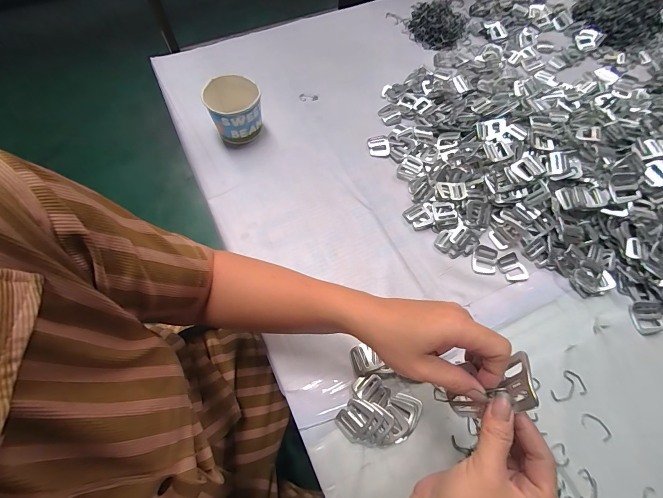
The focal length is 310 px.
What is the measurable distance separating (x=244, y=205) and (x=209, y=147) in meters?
0.146

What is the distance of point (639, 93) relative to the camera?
607mm

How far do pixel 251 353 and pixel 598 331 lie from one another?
0.512 m

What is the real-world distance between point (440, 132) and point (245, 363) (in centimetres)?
51.8

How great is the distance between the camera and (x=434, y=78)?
61.3 centimetres

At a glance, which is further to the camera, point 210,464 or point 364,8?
point 364,8

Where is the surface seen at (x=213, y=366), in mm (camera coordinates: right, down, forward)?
(-168, 167, 439)

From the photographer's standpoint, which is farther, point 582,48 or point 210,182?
point 582,48

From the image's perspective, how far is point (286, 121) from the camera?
23.11 inches

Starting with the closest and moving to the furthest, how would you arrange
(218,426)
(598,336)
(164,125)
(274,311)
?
1. (274,311)
2. (218,426)
3. (598,336)
4. (164,125)

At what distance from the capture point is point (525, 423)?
0.228m

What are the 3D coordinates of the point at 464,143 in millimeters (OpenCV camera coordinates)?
(229, -181, 530)

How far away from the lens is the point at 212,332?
1.590ft

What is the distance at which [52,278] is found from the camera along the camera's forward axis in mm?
177

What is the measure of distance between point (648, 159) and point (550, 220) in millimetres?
168

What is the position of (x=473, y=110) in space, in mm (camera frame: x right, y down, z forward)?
(252, -246, 547)

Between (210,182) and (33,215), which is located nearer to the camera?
(33,215)

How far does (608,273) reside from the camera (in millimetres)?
456

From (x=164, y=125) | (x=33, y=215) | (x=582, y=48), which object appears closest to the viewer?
(x=33, y=215)

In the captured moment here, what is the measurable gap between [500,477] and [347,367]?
21.5cm

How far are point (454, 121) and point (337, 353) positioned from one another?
44.5cm

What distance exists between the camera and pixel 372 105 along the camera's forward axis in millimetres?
608

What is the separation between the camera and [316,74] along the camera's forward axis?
62.5 centimetres
